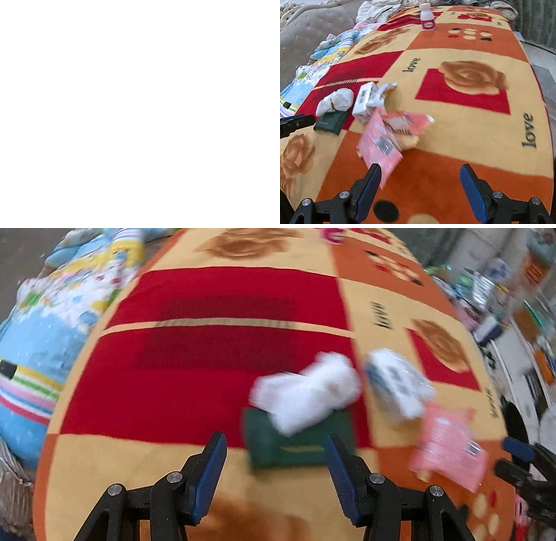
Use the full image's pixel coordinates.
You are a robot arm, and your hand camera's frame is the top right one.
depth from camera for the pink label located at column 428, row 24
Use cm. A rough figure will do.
The pink label located at column 428, row 24 sits about 43 centimeters away.
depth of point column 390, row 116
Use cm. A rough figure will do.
I'd estimate 18 centimeters.
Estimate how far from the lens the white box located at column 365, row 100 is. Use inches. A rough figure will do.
9 inches from the camera.
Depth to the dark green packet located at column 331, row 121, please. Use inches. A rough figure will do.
About 9 inches from the camera.
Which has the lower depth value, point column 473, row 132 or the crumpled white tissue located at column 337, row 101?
It looks like point column 473, row 132 is nearer.
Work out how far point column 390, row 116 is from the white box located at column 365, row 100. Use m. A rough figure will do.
That's roughly 0.07 meters.
